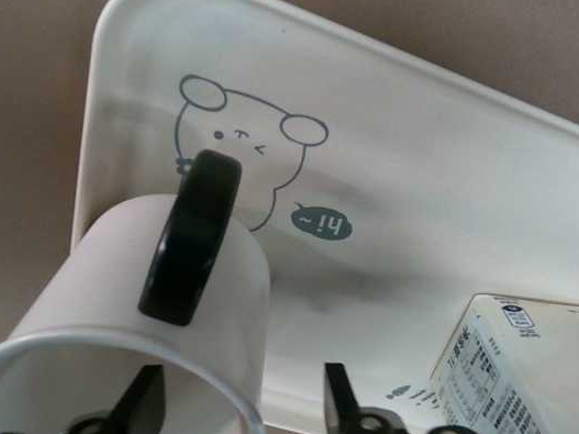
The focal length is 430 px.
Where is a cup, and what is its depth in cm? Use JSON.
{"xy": [66, 388], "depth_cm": 16.9}
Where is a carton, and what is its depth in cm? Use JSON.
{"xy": [525, 375], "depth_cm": 16.7}
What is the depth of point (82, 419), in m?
0.116
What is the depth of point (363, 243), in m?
0.195
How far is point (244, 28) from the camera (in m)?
0.148
